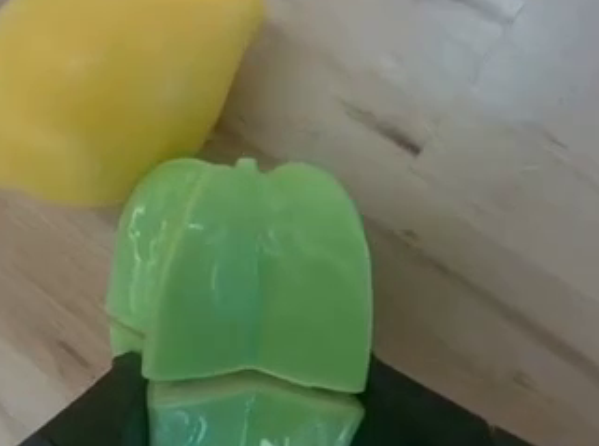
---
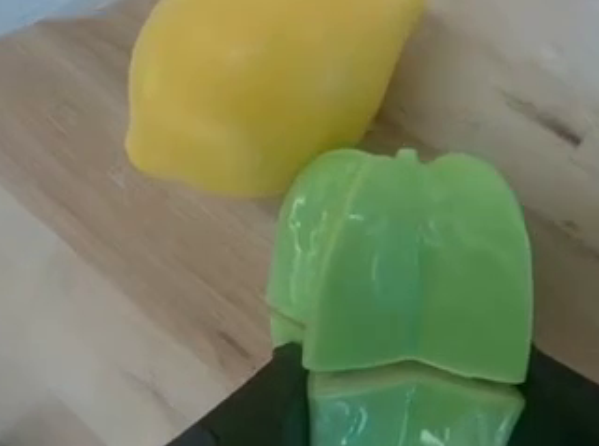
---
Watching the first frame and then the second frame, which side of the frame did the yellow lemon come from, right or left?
left

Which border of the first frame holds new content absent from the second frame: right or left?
right

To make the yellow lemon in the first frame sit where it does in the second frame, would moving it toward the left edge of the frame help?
no

